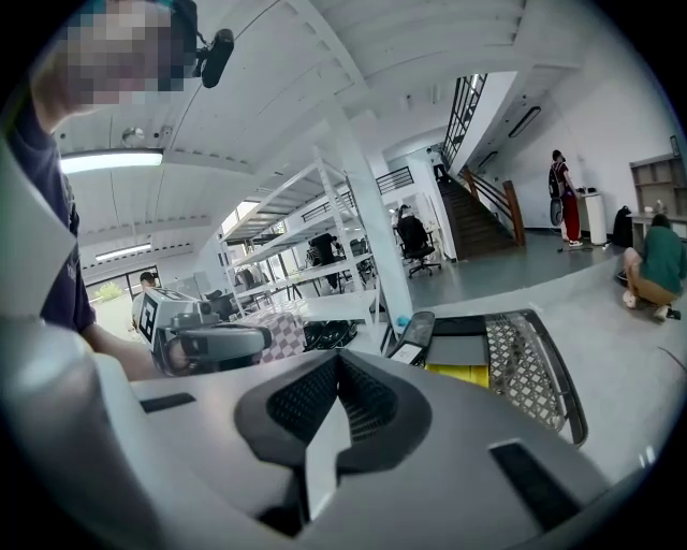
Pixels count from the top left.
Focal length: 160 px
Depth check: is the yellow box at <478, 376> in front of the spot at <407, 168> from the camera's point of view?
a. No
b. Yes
b

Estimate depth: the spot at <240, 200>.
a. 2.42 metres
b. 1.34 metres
a

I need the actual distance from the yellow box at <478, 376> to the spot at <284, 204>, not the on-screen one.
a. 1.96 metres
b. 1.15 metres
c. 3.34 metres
a

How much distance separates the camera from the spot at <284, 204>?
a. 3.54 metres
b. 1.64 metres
b

